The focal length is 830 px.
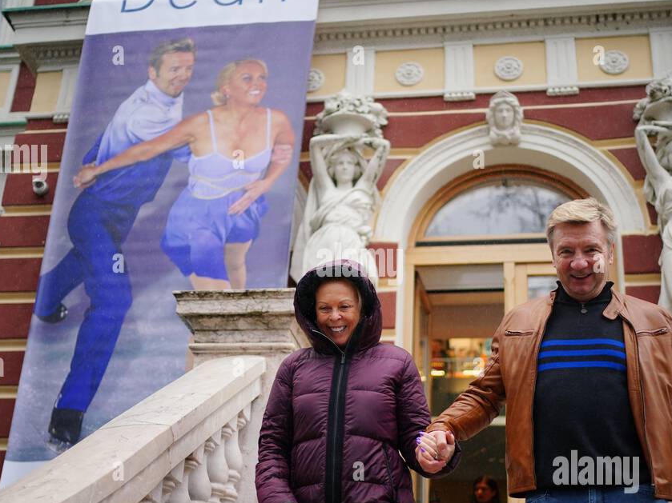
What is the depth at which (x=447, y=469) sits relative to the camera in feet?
9.78

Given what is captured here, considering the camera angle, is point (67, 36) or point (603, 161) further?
point (67, 36)

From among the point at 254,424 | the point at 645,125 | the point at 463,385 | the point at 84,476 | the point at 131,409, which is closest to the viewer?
the point at 84,476

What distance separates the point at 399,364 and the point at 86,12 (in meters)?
8.09

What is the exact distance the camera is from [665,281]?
7009 millimetres

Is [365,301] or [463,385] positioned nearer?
[365,301]

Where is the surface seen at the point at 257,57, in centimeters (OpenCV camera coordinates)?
(-80, -199, 868)

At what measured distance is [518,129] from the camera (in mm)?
8337

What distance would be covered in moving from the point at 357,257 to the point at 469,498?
232 inches

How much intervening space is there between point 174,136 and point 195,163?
451 mm

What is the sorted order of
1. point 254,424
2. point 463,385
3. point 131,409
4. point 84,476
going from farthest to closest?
point 463,385, point 254,424, point 131,409, point 84,476

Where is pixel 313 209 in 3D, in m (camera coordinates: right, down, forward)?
(-0.21, -0.38, 7.77)

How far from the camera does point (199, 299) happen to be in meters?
4.83

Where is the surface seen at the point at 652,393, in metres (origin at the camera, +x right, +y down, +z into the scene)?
(1.10, 0.49, 2.82)

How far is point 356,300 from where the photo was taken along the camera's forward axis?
10.8 feet

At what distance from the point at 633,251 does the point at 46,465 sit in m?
6.03

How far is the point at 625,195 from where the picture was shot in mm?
7951

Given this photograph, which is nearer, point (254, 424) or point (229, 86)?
point (254, 424)

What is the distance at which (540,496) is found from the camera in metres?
2.78

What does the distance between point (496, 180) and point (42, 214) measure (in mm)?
5091

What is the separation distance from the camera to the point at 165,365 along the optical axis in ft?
24.9

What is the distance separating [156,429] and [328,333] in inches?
32.6

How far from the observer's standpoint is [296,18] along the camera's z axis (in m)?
8.73
